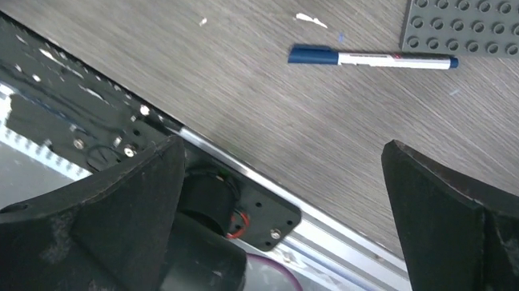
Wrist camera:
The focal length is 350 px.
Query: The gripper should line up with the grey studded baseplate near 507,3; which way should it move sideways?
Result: right
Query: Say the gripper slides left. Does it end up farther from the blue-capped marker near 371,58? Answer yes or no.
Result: Yes.
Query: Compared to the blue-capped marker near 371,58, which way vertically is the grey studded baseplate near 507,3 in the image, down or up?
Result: up
